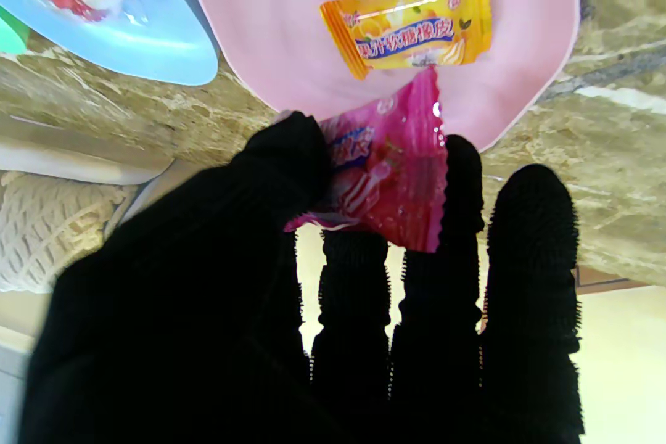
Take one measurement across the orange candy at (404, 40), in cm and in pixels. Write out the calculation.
True size: about 6.5 cm
Opposite edges: (333, 40), (490, 40)
Size in pixels = 490 - 333 = 157 px
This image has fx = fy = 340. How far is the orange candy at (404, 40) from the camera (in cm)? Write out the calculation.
Distance = focal length * true size / size in pixels = 340 * 6.5 / 157 = 14.1 cm
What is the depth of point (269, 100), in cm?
19.7
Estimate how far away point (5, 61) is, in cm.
30.2
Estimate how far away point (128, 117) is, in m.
0.352
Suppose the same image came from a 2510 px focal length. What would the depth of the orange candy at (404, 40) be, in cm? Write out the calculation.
Distance = focal length * true size / size in pixels = 2510 * 6.5 / 157 = 103.9 cm
